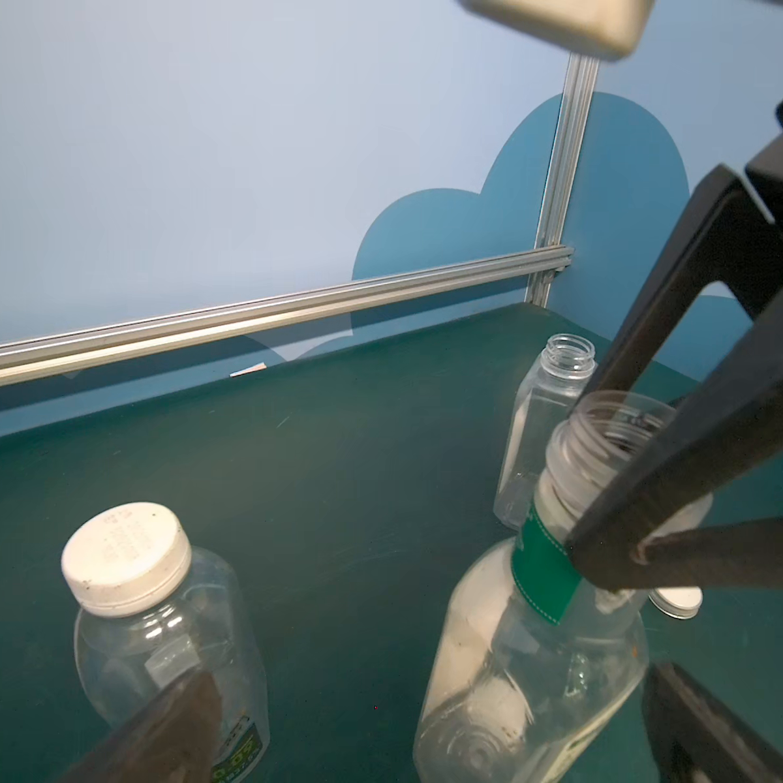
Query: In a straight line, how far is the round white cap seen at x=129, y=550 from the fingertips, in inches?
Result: 4.7 inches
